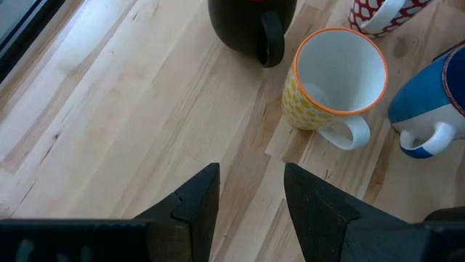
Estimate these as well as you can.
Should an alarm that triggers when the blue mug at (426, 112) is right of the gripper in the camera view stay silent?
No
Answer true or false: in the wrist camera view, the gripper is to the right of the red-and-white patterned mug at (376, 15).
False
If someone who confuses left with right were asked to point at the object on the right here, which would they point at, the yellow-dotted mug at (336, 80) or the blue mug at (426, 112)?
The yellow-dotted mug
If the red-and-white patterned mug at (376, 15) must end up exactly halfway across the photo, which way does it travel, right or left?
Left
